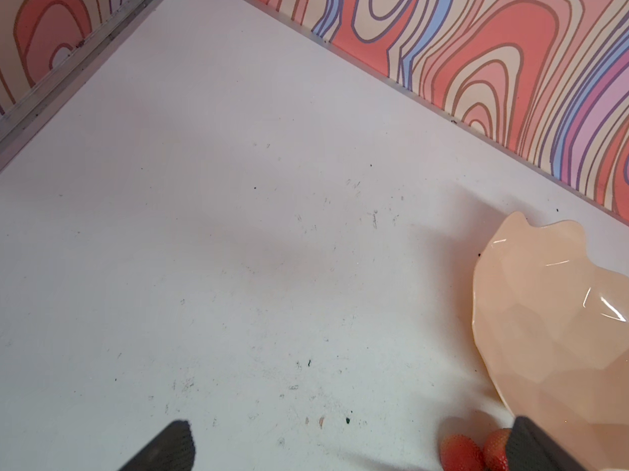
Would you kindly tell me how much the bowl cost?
I'm afraid the photo can't show how much the bowl cost.
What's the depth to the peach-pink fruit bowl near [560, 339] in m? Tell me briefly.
Looks like 0.375 m.
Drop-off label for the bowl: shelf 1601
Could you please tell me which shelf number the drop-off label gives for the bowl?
The label gives shelf 1601 for the bowl.
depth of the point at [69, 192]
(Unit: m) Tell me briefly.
The depth is 0.301 m.
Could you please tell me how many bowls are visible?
There is one bowl visible.
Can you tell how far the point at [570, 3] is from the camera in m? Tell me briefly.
I'd estimate 0.375 m.
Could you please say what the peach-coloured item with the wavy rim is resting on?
It is resting on the white surface.
